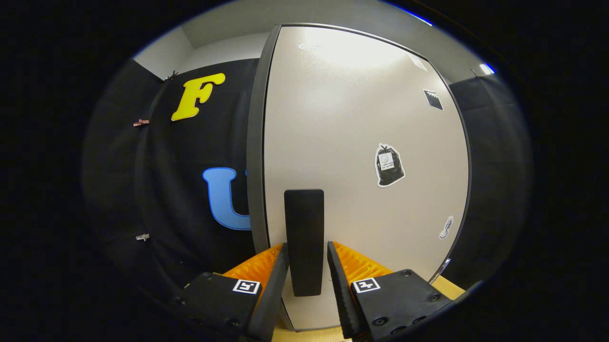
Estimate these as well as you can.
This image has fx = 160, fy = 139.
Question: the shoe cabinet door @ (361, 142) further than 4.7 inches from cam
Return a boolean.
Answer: true

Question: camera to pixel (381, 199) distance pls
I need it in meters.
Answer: Roughly 0.161 meters.

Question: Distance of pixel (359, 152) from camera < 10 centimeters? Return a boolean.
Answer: false

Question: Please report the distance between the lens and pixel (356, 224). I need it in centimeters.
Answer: 16.0 centimeters from the camera.

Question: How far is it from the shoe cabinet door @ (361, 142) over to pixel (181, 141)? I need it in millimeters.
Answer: Estimated: 744 millimeters.

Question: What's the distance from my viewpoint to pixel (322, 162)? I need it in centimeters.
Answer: The depth is 15.4 centimeters.

